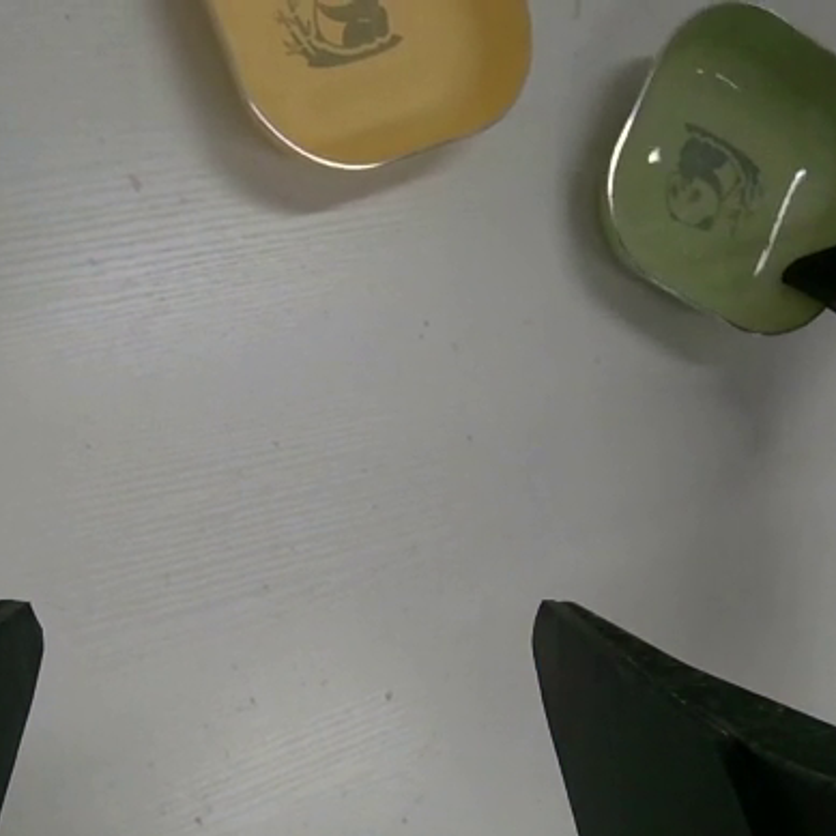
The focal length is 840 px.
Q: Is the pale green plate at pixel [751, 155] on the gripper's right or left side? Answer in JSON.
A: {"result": "right"}
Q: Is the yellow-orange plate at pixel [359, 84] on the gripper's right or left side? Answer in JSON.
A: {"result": "right"}
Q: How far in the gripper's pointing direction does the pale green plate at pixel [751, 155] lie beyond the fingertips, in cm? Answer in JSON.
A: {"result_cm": 36.2}
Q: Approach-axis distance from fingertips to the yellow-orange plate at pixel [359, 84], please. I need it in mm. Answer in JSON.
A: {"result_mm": 305}
